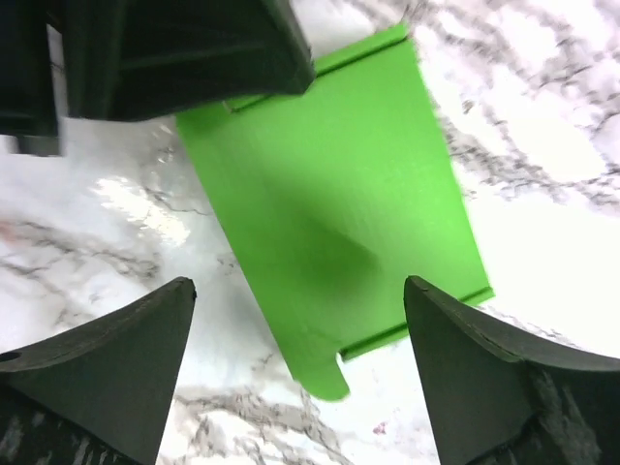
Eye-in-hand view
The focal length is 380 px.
From this vantage point, how far off is the spot at pixel (54, 59) (centimeters)? Answer in JSON. -> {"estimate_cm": 8.5}
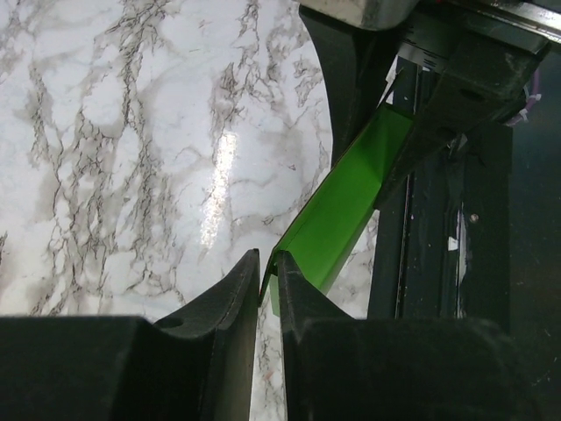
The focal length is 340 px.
From this vantage point, how far off is the spot at pixel (85, 273) (centimeters)? Answer in JSON. -> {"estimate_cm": 33.8}
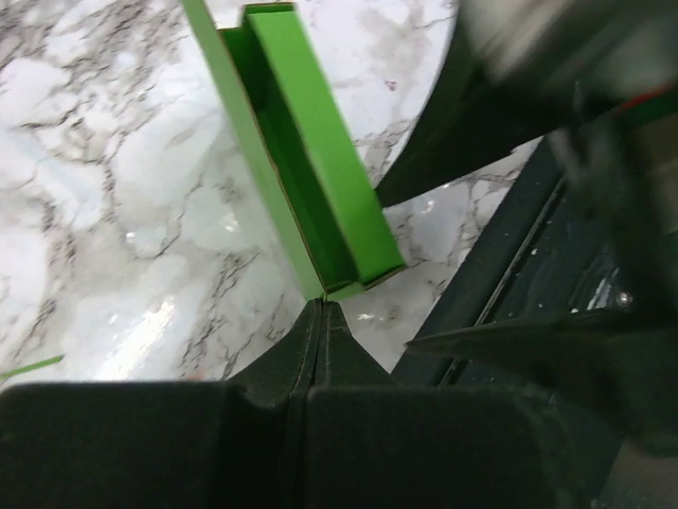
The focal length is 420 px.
From this vantage point, how far off is the spot at pixel (189, 303) (centimeters)? Answer in JSON. -> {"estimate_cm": 22.7}
